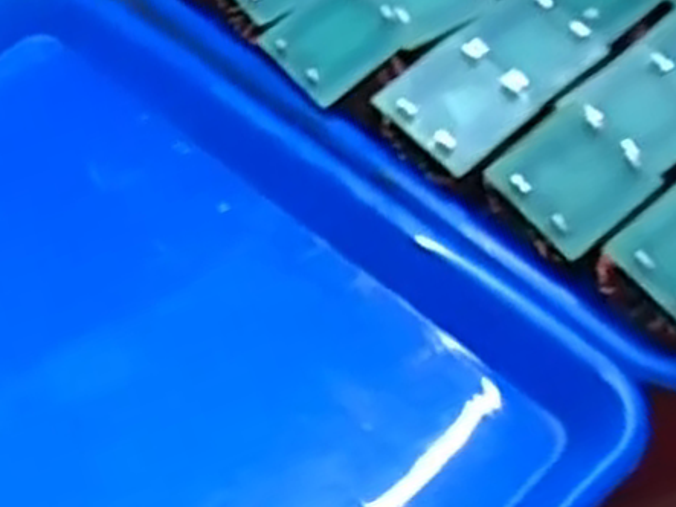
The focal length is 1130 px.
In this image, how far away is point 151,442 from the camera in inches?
16.31

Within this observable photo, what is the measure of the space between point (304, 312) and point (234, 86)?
10.6 centimetres

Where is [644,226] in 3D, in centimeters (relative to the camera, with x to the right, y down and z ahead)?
(10.4, -0.8, 41.9)

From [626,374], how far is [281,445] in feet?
0.400

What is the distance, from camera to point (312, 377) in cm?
43.9

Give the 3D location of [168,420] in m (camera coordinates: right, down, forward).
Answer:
(-0.064, 0.063, 0.423)

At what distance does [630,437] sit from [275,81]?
201 mm

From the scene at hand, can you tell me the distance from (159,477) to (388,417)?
8.6 cm

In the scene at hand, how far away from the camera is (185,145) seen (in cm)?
47.7

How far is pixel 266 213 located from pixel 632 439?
0.163 meters

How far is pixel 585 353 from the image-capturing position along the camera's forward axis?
1.356 ft

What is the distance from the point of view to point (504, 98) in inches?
18.16

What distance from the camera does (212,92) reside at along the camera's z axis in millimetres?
488

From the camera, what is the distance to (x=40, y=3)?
0.506 m

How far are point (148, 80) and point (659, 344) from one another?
0.771 ft

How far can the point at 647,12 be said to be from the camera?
51.7 cm

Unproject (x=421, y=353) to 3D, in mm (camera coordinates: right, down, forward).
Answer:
(31, 39, 442)

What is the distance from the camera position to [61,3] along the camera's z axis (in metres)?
0.506
